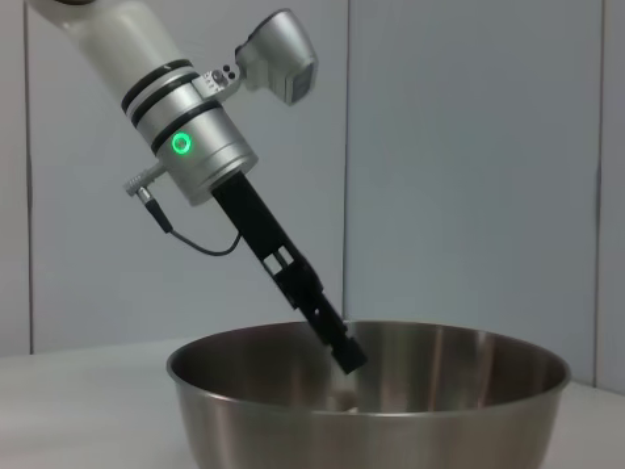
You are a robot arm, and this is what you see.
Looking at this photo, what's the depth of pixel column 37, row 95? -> 82 cm
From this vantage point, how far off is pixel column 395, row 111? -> 96 cm
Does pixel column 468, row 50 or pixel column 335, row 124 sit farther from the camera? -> pixel column 335, row 124
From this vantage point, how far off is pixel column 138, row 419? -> 62 cm
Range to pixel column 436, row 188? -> 91 cm
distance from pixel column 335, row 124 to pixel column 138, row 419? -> 52 cm
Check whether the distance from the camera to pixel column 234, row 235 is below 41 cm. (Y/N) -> N
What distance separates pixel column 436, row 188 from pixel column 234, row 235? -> 25 cm
